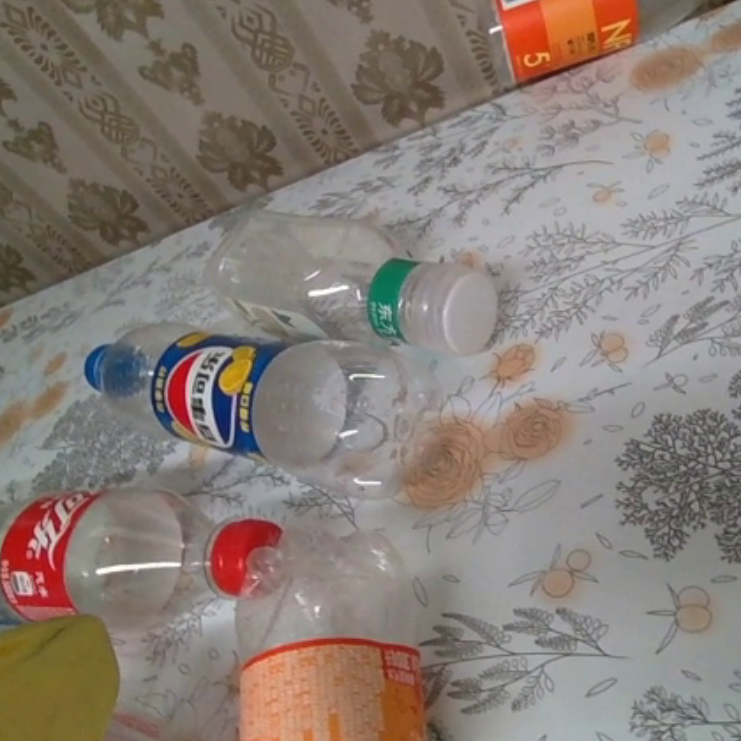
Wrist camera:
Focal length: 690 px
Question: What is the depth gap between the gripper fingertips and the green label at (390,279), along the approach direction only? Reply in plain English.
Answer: The forward distance from the fingertips along the tool axis to the green label at (390,279) is 231 millimetres.

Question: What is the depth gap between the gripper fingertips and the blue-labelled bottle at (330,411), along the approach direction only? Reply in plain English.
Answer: The forward distance from the fingertips along the tool axis to the blue-labelled bottle at (330,411) is 167 millimetres.

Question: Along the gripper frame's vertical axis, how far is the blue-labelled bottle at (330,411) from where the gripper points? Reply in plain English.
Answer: The gripper's vertical error to the blue-labelled bottle at (330,411), expressed in its own frame, is 52 millimetres down.

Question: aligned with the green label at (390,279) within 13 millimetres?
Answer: Nope.

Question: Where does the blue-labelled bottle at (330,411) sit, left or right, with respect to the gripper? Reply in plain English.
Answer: To line up with the blue-labelled bottle at (330,411), the gripper must shift left.

